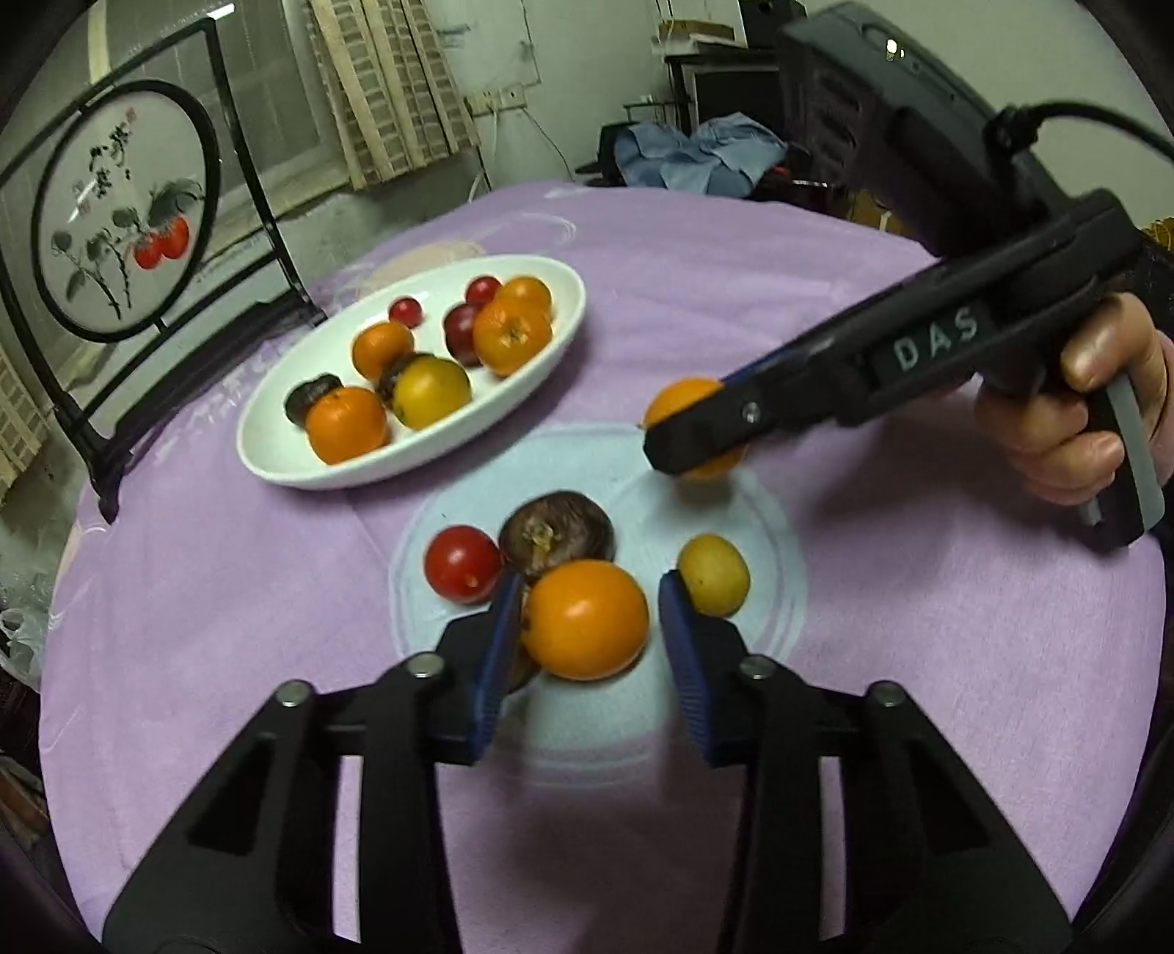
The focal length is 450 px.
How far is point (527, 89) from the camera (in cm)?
100.9
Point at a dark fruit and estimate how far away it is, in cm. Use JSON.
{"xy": [558, 530], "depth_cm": 15.8}
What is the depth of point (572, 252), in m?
0.392
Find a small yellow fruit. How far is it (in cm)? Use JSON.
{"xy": [713, 574], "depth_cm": 13.2}
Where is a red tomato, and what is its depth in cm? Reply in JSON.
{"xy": [463, 563], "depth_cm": 15.2}
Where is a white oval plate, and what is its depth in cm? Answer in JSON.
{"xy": [279, 448], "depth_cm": 24.6}
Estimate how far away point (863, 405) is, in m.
0.077
